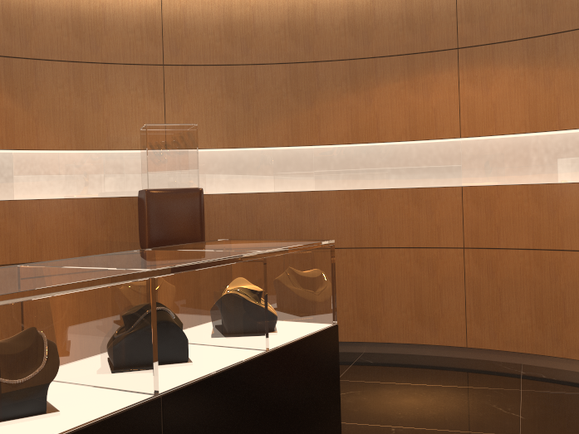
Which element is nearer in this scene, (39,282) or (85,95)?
(39,282)

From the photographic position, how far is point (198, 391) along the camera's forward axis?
2.35 metres

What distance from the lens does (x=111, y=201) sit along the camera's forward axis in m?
6.30

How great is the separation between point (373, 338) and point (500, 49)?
2.67m

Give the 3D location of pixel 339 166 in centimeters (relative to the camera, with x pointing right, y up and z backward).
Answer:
(44, 45, -652)

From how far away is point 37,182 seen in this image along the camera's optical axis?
5.99 m

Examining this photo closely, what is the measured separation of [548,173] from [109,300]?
4531 mm

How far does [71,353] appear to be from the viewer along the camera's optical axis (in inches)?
74.0

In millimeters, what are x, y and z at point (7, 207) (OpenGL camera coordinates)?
(-2248, 73, -5844)

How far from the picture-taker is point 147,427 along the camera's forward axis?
83.8 inches

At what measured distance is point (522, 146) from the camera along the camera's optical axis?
5.86 meters

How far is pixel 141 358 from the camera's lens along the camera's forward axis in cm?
212

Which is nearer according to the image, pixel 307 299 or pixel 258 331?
pixel 258 331

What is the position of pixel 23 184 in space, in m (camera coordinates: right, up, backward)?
(-2.15, 0.26, -5.92)

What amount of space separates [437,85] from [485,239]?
4.42 ft

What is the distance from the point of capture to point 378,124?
6419mm

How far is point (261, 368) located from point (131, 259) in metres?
0.62

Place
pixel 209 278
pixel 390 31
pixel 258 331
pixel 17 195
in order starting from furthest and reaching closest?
1. pixel 390 31
2. pixel 17 195
3. pixel 258 331
4. pixel 209 278

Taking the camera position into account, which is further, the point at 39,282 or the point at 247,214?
the point at 247,214

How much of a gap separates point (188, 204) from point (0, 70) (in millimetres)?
1872

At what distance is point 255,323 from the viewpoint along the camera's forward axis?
8.78 feet

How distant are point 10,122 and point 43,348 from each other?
450 centimetres

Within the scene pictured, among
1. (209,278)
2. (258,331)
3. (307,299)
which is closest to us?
(209,278)
